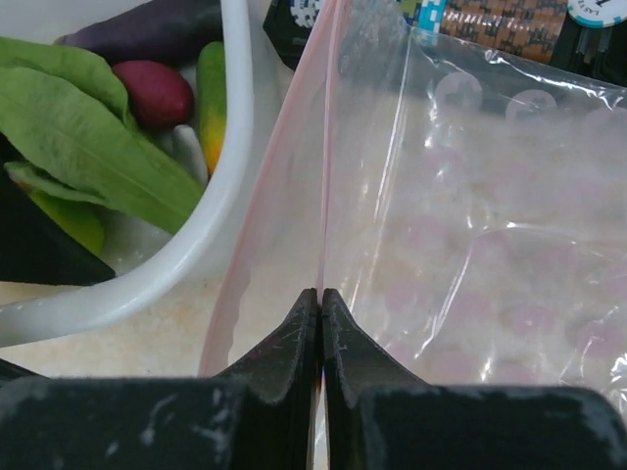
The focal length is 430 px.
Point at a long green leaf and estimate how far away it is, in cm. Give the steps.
Position in the image: (59, 126)
Edges: (50, 174), (96, 101)
Apparent size = √((96 − 50)² + (174 − 101)²) = 86 px
Physical size ≈ 6.1 cm
Depth = focal length × physical size ÷ apparent size = 430 × 6.1 ÷ 86 = 30.5 cm
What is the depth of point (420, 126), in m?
0.314
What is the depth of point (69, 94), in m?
0.296
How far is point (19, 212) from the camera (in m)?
0.222
